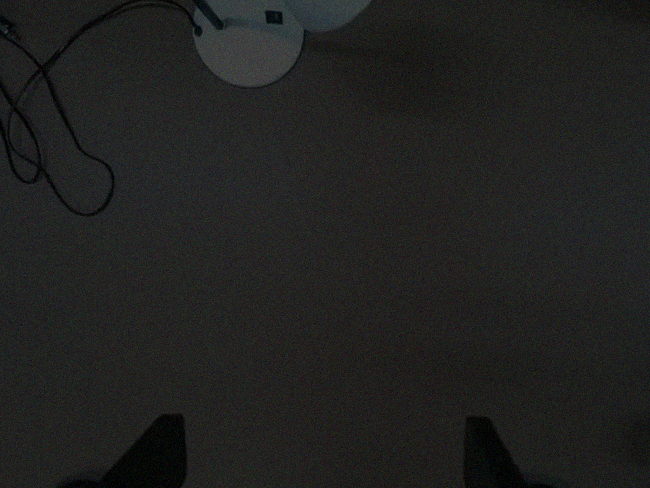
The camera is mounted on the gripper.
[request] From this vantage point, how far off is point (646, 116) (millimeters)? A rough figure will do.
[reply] 611 millimeters
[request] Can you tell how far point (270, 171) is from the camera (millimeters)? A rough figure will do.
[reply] 633 millimeters
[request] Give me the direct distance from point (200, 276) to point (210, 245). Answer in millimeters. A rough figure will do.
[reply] 43 millimeters
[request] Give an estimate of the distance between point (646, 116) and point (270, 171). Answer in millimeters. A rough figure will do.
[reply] 500 millimeters
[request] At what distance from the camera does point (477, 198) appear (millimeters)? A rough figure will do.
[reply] 623 millimeters
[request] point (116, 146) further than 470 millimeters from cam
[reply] Yes
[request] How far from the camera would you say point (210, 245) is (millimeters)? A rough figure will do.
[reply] 639 millimeters
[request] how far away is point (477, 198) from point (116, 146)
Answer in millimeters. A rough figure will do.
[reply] 474 millimeters
